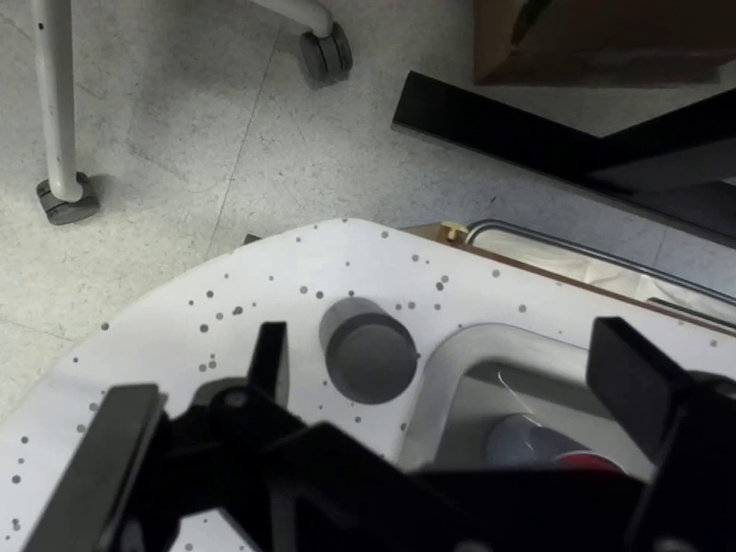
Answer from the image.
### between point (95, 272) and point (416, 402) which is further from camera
point (95, 272)

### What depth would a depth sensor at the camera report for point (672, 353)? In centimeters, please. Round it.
23

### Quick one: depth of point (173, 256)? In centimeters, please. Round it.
77

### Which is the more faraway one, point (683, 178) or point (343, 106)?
point (343, 106)

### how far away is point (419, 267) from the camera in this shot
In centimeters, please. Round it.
22

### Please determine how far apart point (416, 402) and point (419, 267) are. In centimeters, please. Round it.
5

